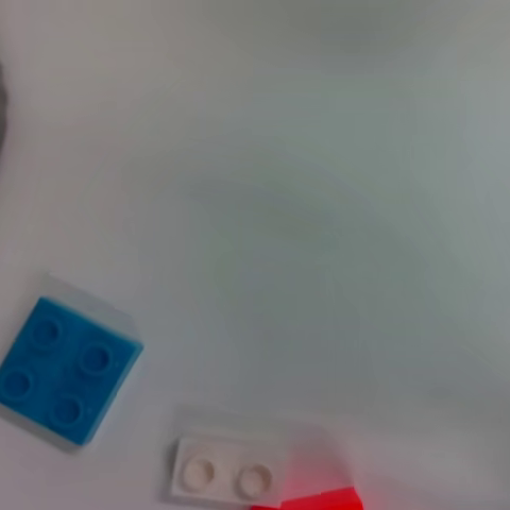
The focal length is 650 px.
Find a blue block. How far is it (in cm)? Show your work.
Pixel: (64, 370)
Edges: (33, 422), (92, 320)
Apparent size = √((92 - 33)² + (422 - 320)²) = 118 px
Physical size ≈ 3.2 cm
Depth = focal length · physical size / apparent size = 650 · 3.2 / 118 = 17.6 cm
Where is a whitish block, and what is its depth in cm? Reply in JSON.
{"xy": [230, 472], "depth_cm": 18.2}
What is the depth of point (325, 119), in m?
0.206
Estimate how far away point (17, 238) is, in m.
0.195
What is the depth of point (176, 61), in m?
0.205
